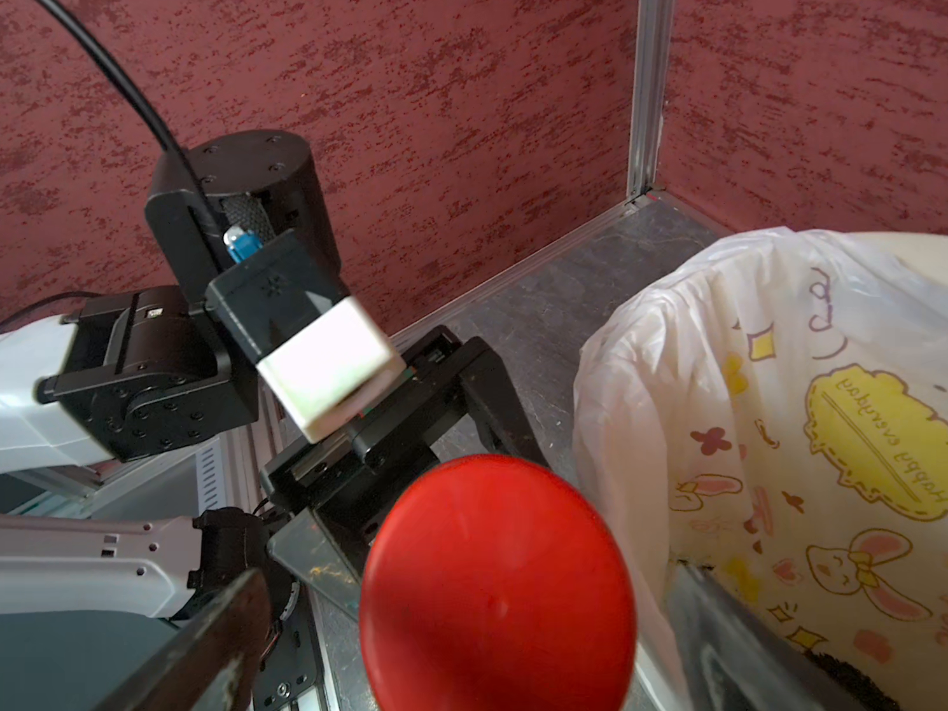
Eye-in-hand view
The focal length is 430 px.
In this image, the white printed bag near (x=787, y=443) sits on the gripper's right.
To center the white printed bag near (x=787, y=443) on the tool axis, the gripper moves 21 centimetres right and 8 centimetres down.
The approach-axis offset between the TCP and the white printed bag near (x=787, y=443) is 16 centimetres.
